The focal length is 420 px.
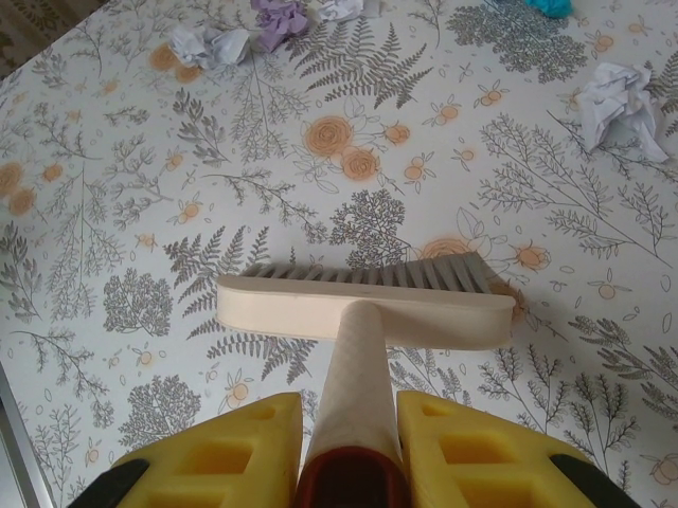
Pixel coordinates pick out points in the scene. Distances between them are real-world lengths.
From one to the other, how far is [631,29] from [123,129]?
1.476 feet

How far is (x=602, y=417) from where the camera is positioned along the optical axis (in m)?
0.232

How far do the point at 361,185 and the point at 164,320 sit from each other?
7.17 inches

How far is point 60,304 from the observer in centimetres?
33.9

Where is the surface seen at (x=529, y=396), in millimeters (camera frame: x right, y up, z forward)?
(111, -85, 244)

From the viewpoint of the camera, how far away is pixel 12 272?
0.362 meters

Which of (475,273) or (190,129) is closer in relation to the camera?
(475,273)

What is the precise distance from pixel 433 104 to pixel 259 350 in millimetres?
235

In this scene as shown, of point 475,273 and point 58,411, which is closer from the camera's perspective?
point 475,273

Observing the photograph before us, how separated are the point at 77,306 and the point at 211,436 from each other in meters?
0.328

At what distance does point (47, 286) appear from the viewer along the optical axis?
1.144 feet

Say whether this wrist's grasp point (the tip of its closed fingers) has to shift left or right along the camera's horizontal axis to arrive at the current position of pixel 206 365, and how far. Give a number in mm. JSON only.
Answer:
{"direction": "left", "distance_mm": 98}

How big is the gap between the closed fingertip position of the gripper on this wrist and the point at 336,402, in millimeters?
3

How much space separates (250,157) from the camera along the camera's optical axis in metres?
0.353

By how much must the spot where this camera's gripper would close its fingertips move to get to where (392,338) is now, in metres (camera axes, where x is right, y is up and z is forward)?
(0.023, -0.005, 0.107)

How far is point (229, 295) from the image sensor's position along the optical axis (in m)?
0.205

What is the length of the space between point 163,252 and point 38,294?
0.388ft

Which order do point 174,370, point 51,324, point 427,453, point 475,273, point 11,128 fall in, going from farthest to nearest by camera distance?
point 11,128 → point 51,324 → point 174,370 → point 475,273 → point 427,453

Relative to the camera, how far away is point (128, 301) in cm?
32.6

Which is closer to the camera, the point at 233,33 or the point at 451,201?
the point at 451,201

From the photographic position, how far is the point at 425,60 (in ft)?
1.154

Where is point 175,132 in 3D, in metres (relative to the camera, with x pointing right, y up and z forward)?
(-0.155, 0.112, 0.382)

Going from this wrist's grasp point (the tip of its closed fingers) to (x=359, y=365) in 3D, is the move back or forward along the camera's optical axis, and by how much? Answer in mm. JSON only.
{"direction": "forward", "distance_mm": 22}

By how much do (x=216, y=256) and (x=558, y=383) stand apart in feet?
0.827

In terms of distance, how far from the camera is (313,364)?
0.278m

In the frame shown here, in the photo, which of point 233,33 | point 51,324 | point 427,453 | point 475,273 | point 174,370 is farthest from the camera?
point 233,33

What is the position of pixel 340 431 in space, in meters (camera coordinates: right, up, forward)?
(0.000, -0.035, 0.081)
